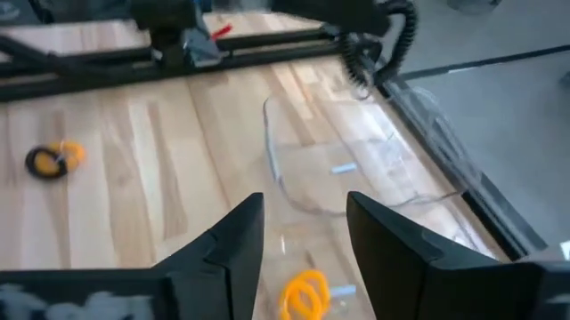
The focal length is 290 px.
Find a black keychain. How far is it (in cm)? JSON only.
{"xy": [53, 159], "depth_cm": 37.0}
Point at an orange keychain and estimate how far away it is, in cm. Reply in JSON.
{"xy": [305, 293], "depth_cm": 33.1}
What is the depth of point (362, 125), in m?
0.516
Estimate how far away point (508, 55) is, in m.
2.460
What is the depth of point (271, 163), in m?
0.440
